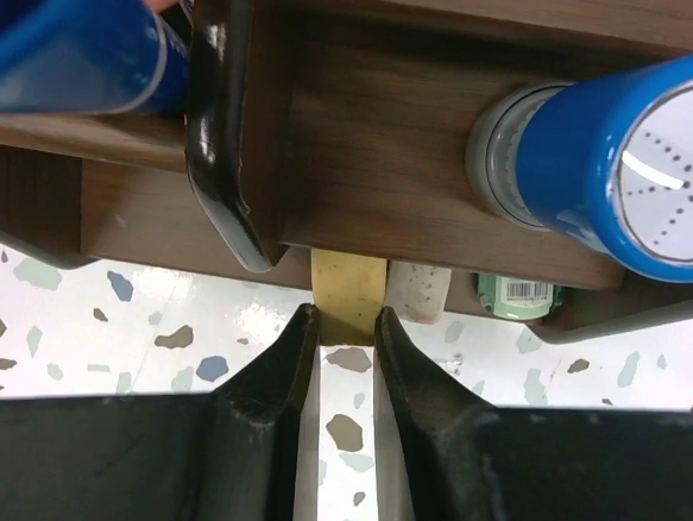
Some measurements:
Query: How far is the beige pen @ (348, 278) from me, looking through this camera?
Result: 13 cm
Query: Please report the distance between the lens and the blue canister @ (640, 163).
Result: 5 cm
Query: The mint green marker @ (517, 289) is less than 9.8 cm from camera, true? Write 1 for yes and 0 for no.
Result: 0
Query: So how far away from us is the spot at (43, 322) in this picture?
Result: 22 cm
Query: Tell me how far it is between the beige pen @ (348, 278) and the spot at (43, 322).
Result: 17 cm
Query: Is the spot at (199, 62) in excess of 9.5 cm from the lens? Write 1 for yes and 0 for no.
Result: 0
